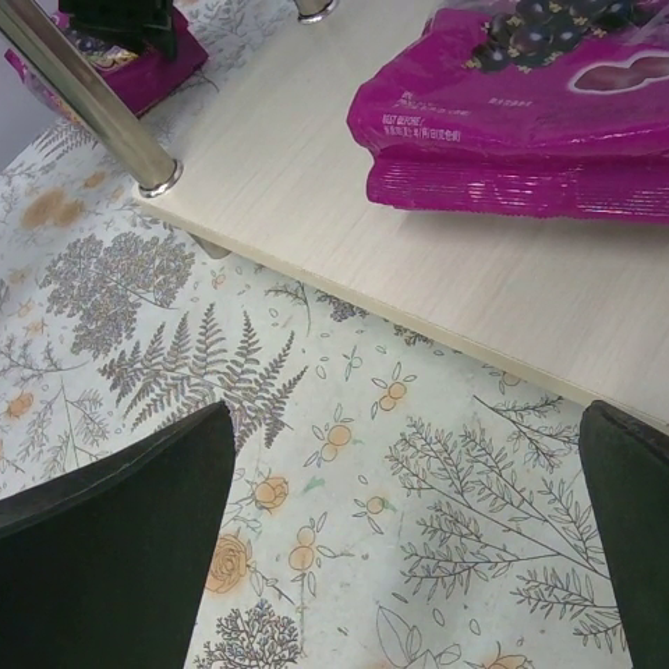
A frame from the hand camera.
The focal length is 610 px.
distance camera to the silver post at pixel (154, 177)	350 millimetres
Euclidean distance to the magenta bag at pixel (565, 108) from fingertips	115 millimetres
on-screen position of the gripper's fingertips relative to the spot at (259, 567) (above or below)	above
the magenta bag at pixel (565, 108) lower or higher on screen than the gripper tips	higher
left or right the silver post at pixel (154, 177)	left
